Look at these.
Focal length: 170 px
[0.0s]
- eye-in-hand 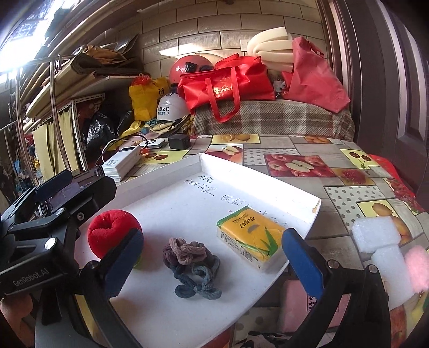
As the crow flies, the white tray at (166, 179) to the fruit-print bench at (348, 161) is forty-seven centimetres.
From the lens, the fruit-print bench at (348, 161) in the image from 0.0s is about thirty-four centimetres away.
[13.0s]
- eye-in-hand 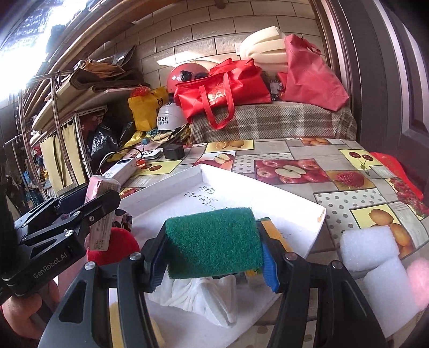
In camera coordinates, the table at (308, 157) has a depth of thirty-eight centimetres.
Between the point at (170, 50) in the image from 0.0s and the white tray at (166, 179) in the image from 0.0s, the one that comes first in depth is the white tray at (166, 179) in the image from 0.0s.
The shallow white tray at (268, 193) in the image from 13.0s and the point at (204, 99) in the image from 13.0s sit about fifty-four centimetres from each other.
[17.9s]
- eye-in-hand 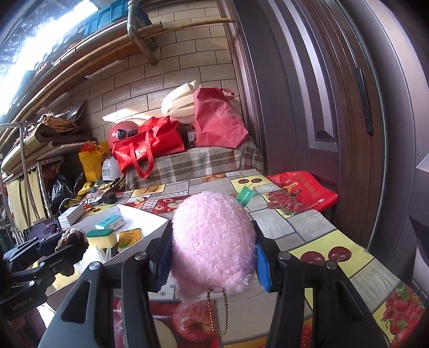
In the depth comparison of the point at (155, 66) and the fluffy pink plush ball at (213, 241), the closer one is the fluffy pink plush ball at (213, 241).
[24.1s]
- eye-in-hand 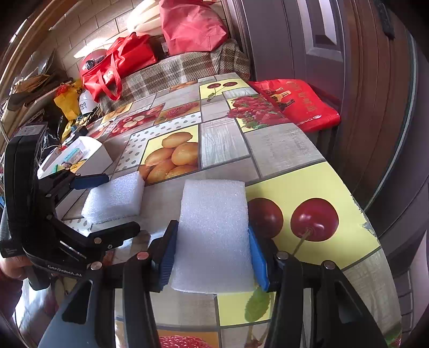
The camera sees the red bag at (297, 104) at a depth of forty-five centimetres.
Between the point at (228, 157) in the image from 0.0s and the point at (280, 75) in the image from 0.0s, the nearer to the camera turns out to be the point at (228, 157) in the image from 0.0s.
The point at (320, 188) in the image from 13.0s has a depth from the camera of twenty-six centimetres.
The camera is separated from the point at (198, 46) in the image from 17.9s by ninety-five centimetres.
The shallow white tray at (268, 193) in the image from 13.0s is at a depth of twenty-three centimetres.
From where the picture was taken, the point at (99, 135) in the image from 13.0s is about eighty-five centimetres away.
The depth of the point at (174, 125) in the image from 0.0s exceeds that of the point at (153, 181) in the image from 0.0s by forty-nine centimetres.
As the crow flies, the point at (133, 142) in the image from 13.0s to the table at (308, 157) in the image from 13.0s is eighty-eight centimetres.
